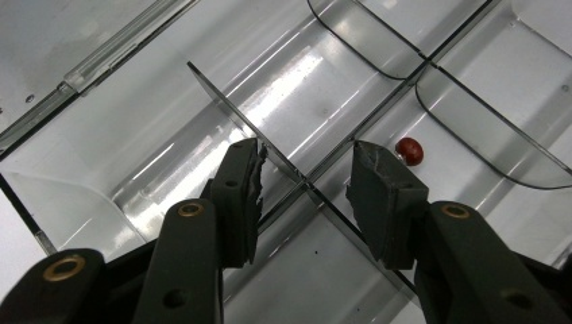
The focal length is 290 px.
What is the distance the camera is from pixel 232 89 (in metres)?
0.127

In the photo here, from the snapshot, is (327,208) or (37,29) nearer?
(327,208)

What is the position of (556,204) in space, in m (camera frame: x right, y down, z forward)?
(0.102, 0.016, 0.110)

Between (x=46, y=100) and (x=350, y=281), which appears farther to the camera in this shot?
(x=350, y=281)

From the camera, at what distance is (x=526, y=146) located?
11.5 centimetres

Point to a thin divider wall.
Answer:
(231, 110)

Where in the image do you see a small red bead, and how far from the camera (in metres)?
[408,150], 0.106 metres

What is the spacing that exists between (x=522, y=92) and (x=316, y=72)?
0.085m

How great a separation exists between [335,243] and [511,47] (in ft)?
0.369

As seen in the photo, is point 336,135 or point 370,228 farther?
point 336,135

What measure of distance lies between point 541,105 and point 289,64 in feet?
0.344

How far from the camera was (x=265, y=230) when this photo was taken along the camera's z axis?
112 mm

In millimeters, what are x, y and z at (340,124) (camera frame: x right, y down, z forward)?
(22, -15, 121)

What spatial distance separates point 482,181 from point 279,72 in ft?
0.304

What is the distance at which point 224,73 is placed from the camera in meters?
0.129

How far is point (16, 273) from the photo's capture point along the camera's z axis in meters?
0.116

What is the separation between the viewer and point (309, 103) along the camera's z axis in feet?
0.406

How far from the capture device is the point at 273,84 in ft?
0.415

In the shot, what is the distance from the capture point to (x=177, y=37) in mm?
135
